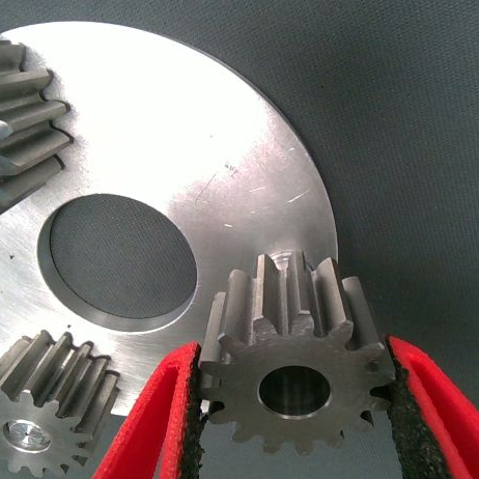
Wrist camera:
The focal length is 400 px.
1. width check, the gear seen at <264, 344> vs 7.2 centimeters: is it wider
Answer yes or no.
no
2. Pick the farther one: the gear seen at <264, 344> or the silver disc. Reply in plain English.
Probably the silver disc.
